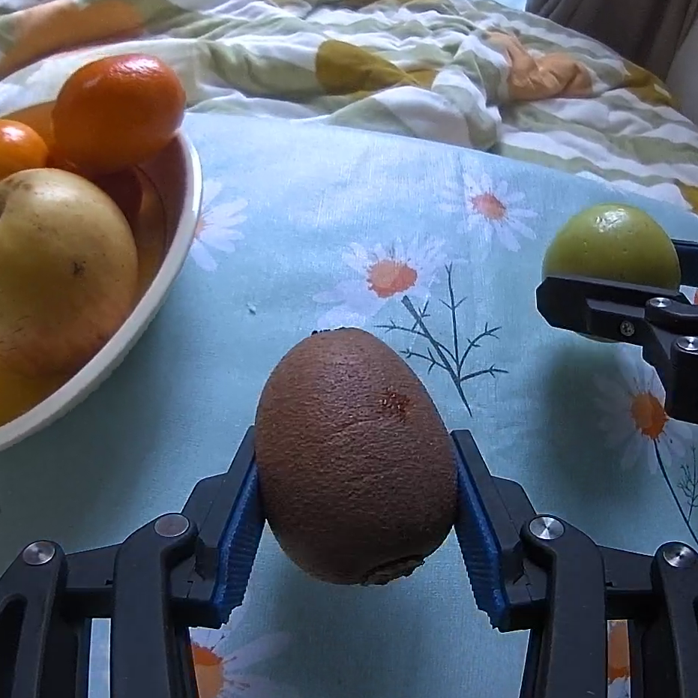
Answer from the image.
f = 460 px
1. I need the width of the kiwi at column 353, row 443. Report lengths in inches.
1.8 in
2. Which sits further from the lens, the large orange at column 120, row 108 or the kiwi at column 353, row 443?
the large orange
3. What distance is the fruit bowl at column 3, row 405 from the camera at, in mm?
135 mm
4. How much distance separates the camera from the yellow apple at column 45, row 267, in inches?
4.4 in
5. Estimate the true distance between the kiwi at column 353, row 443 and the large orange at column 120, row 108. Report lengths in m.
0.142 m
